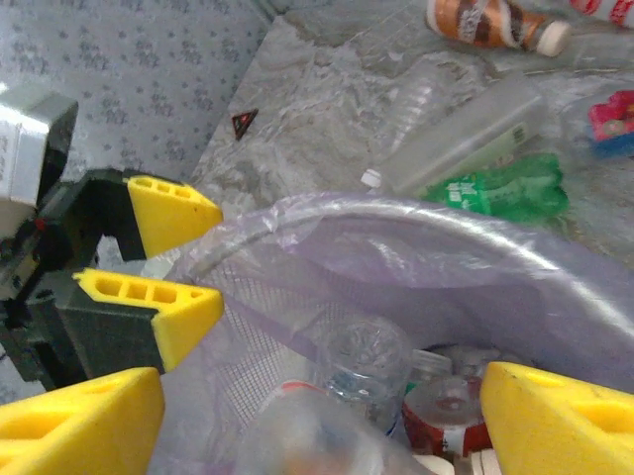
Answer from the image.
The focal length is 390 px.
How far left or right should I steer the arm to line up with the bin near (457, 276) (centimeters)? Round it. 4 to the right
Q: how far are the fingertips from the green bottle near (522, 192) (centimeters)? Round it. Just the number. 32
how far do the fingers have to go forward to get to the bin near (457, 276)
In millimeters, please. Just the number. 38
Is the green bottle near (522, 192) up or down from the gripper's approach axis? down
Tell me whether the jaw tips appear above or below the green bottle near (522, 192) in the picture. below
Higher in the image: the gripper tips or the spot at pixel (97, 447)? the gripper tips
